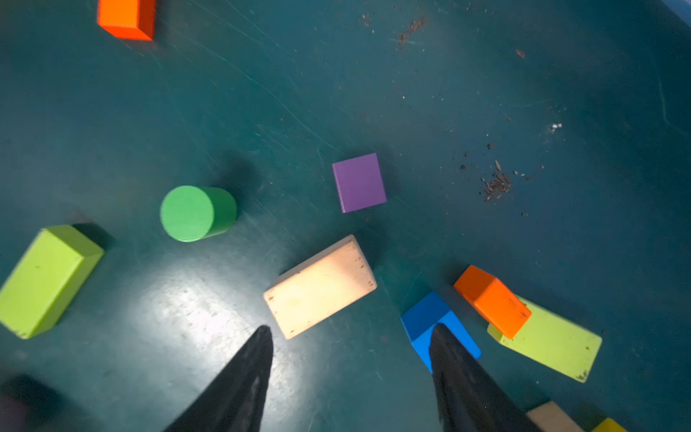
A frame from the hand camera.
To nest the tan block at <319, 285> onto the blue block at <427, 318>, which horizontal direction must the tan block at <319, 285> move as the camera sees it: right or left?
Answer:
right
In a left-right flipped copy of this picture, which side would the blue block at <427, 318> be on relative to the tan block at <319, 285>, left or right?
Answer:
left
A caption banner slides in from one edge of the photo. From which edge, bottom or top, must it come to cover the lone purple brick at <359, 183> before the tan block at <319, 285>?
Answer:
top
